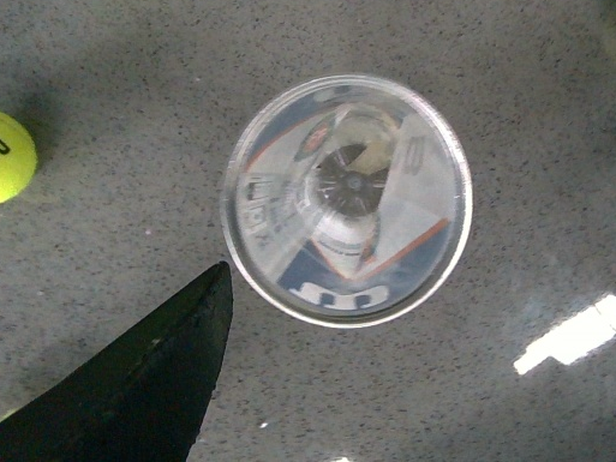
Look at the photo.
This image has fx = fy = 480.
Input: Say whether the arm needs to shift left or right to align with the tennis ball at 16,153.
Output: Left.
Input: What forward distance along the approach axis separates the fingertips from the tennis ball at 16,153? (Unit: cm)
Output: 19.7 centimetres.
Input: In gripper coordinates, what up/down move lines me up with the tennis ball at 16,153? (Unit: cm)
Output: Down 6.8 centimetres.
